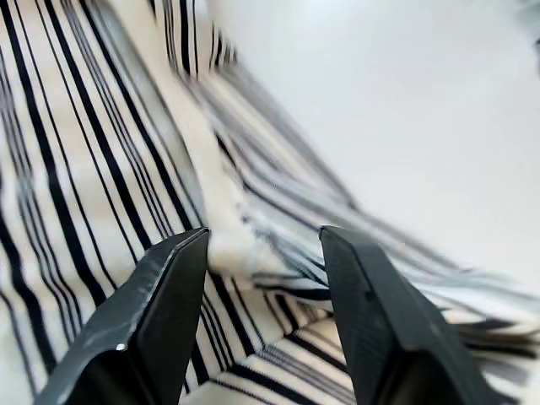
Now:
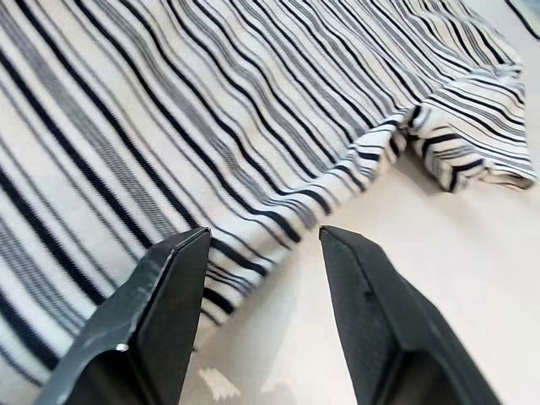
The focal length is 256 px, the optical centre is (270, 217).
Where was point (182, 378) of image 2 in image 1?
on the gripper
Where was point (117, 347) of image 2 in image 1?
on the gripper
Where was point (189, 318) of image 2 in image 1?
on the gripper
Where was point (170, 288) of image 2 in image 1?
on the gripper
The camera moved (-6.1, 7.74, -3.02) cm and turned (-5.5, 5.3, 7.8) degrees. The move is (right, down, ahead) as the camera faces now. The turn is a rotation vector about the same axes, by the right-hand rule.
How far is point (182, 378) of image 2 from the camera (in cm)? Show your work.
In image 1: it moves with the camera, so can't triangulate
Estimated depth: about 7.2 cm
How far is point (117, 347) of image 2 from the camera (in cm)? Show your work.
In image 1: it moves with the camera, so can't triangulate
Estimated depth: about 5.2 cm
